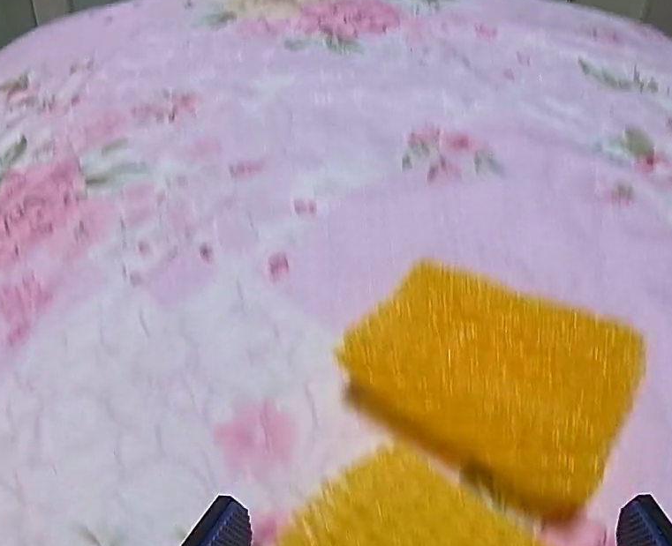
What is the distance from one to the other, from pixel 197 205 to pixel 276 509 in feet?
0.449

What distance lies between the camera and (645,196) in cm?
22.8

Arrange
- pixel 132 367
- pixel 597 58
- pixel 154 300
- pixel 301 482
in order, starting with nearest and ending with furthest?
pixel 301 482
pixel 132 367
pixel 154 300
pixel 597 58

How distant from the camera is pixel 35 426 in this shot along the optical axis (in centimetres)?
15.3

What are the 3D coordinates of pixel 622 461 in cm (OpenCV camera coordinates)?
(8.3, 5.4, 13.6)

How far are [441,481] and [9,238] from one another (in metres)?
0.218

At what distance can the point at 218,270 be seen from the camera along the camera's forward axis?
0.652 ft

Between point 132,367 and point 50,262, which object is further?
point 50,262

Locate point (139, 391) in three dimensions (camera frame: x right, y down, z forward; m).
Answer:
(-0.063, 0.035, 0.162)

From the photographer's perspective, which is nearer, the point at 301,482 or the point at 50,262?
the point at 301,482

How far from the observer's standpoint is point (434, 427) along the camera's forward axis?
133mm

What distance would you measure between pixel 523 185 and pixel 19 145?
28.0cm

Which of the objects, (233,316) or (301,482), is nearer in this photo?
(301,482)

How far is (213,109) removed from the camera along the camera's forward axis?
11.33 inches

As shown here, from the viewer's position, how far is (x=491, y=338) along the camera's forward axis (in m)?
0.147

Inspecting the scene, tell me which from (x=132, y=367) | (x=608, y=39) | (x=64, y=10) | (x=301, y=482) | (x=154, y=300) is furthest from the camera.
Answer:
(x=64, y=10)

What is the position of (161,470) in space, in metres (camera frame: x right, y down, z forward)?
(-0.051, 0.054, 0.142)

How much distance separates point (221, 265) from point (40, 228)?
10.1 centimetres

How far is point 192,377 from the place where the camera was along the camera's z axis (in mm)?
165

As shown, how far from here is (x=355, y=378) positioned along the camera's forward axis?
143 millimetres

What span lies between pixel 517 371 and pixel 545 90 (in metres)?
0.228

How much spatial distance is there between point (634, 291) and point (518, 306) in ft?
0.214

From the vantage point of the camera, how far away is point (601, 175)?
9.44 inches
